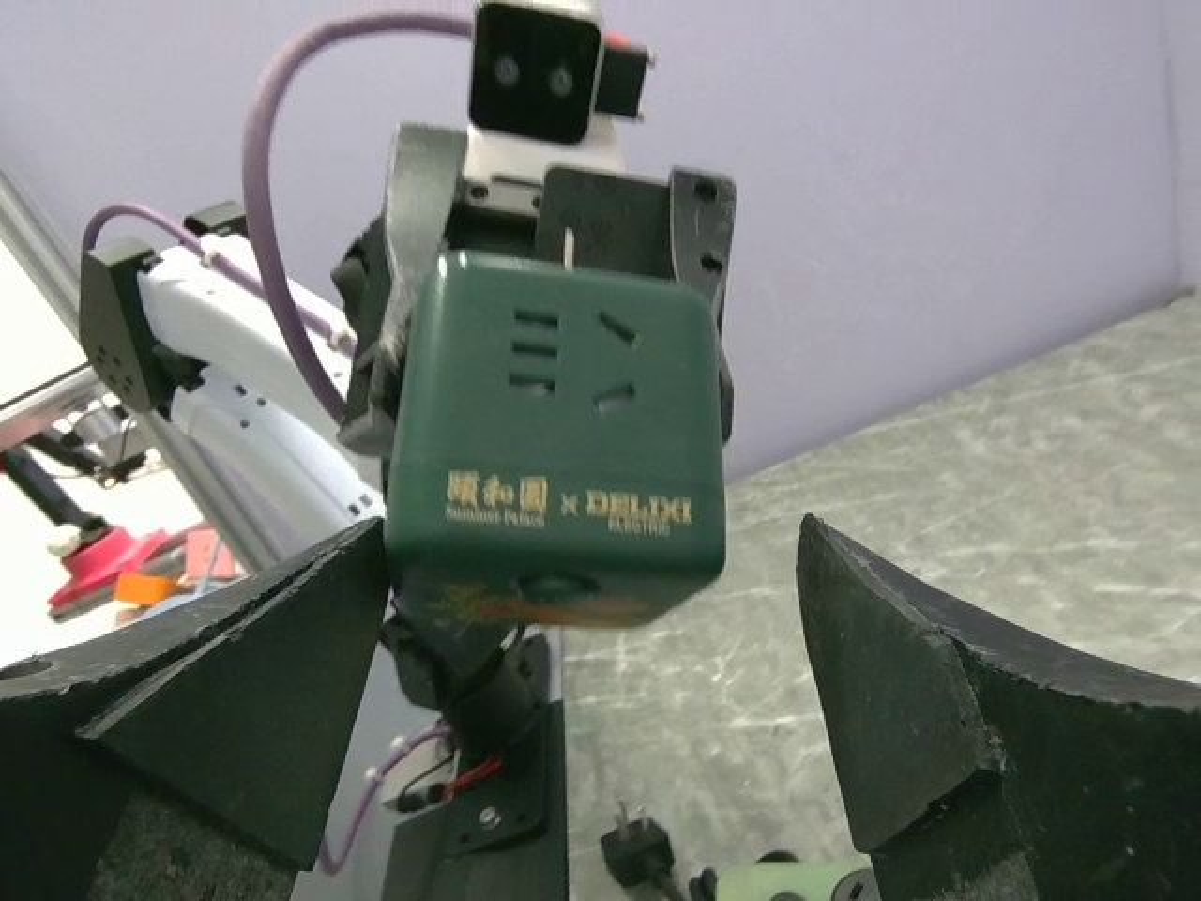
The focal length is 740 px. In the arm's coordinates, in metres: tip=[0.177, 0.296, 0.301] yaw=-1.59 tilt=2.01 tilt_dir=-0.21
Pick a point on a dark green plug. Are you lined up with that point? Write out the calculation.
Dark green plug: at (556, 487)
Spot straight below the gripper: (587, 538)
Offset right in the image: about 0.005 m (as if seen from straight overhead; perspective puts the point's pixel left of the landing spot)
Offset up in the image: about -0.024 m (as if seen from straight overhead; perspective puts the point's pixel above the landing spot)
Image right, in the arm's axes = (cos(yaw), sin(yaw)) = (cos(-1.59), sin(-1.59)) = (-0.019, -1.000)
Image up, in the arm's axes = (-sin(yaw), cos(yaw)) = (1.000, -0.019)
Move = offset right * image right + offset up * image up = 0.005 * (-0.019, -1.000) + (-0.024) * (1.000, -0.019) = (-0.024, -0.005) m
Goal = tip + move = (0.177, 0.296) + (-0.024, -0.005) = (0.153, 0.291) m
Distance to move = sqrt((-0.024)^2 + (-0.005)^2) = 0.025 m
Lined up (within 0.02 m)? 0.025 >= 0.02, so no
